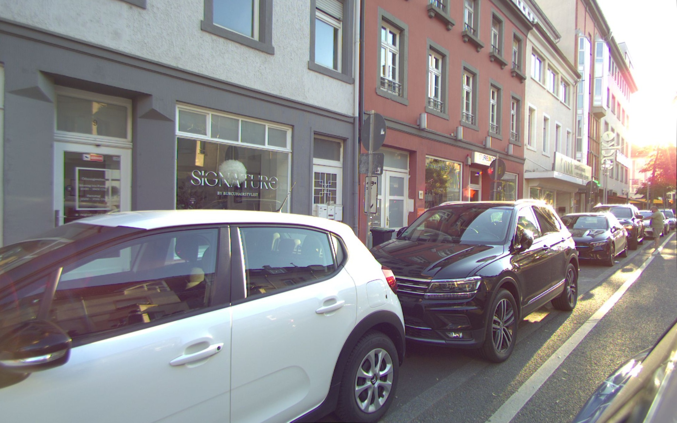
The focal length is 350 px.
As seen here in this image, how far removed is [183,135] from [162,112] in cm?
48

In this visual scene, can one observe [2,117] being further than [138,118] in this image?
No

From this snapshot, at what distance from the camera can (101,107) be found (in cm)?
552

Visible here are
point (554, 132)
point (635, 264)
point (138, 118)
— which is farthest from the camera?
point (554, 132)

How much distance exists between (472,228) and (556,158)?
45.4ft

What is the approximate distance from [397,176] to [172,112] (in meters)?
6.60

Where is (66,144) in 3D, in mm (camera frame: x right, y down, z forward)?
(-3955, -895, 5167)

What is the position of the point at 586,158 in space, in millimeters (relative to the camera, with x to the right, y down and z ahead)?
(17110, -3199, 23720)

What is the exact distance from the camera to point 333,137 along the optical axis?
8.31m

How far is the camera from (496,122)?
14.8 m

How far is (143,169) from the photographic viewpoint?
217 inches

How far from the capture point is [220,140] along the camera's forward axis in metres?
6.31

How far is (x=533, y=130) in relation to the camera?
59.5ft

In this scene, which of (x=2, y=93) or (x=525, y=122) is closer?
(x=2, y=93)

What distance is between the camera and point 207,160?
11.2m

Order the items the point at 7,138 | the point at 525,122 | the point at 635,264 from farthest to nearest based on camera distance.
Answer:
the point at 525,122 > the point at 635,264 > the point at 7,138

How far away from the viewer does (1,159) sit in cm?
437

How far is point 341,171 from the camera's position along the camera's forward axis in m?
8.56

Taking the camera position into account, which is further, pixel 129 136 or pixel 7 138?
pixel 129 136

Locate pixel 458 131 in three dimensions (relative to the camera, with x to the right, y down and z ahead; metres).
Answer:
(4.26, -2.50, 12.01)

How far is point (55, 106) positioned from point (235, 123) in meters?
2.69

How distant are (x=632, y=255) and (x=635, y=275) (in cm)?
475

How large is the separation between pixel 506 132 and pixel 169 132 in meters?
14.1
